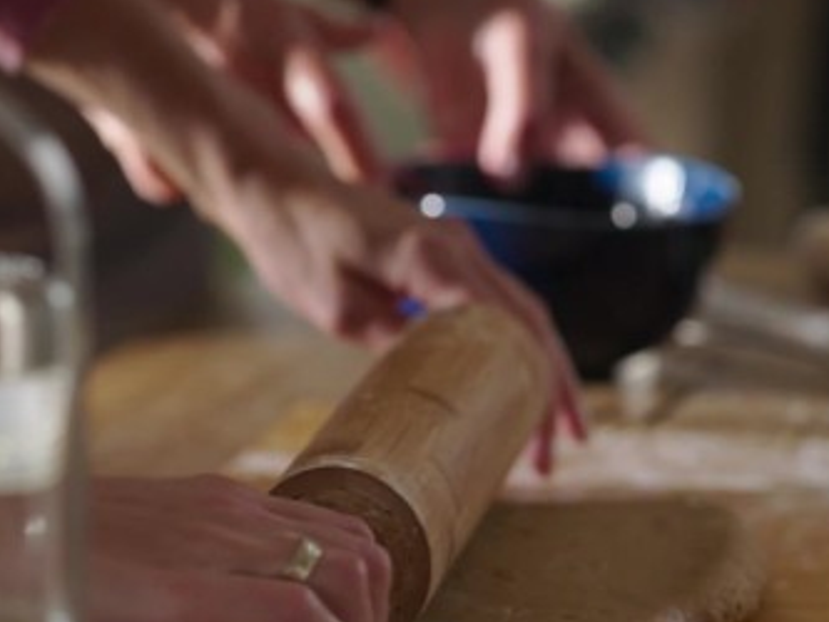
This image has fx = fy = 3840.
1. Depth to the flattened dough located at (578, 598), please. In metres, please. Answer in JSON.
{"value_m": 1.43}
2. How far away from the viewer does the blue ceramic bowl located at (593, 240) sit (metres)? Answer in JSON.
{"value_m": 1.73}
3. I want the one farther from the camera, point (556, 115) or point (260, 210). Answer in JSON.
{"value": "point (556, 115)"}
4. Estimate how far from the lens point (606, 279) is. In metres, please. Answer in JSON.
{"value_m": 1.74}
5. Judging from the image, how far is the blue ceramic bowl located at (593, 240) from the flattened dough located at (578, 598) (metres)? Answer in JSON.
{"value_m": 0.33}
6. How far are point (606, 279) and point (260, 210) from each other (metres)? Answer in JSON.
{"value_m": 0.23}
